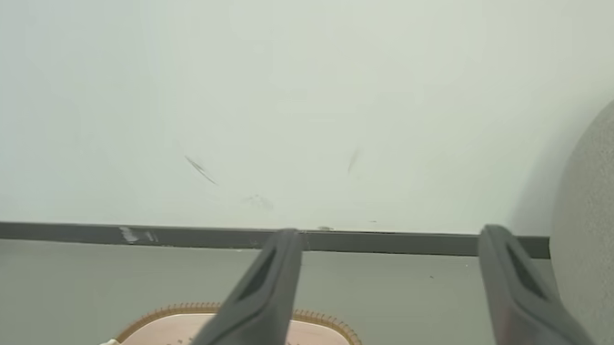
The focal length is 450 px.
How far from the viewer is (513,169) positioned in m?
0.59

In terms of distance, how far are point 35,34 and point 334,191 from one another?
47.0cm

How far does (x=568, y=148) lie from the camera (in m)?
0.55

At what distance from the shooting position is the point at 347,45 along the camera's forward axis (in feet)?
1.84

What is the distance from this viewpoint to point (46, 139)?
0.80m

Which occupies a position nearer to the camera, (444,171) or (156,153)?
(444,171)

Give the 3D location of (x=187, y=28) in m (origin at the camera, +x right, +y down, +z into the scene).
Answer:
(-0.147, -0.181, 0.612)

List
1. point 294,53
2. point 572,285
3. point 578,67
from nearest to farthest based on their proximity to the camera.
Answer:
point 572,285 < point 578,67 < point 294,53

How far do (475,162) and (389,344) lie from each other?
0.28m

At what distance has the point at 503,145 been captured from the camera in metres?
0.57

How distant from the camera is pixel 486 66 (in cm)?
52.3

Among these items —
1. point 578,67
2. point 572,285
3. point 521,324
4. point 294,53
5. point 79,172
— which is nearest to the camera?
point 521,324

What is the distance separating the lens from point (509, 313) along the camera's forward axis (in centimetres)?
7.2

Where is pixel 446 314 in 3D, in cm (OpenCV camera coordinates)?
(20.5, 20.7, 61.7)

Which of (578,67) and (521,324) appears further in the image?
(578,67)

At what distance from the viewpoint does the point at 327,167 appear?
0.68 m

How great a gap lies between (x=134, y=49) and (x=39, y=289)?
48.3cm

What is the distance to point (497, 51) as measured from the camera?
0.51m

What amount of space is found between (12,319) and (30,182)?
9.71 inches

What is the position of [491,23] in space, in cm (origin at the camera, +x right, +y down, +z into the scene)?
(20.8, -16.8, 49.5)

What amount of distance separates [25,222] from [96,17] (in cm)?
51.9

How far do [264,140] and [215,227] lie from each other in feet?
0.73

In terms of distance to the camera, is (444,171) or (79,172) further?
(79,172)
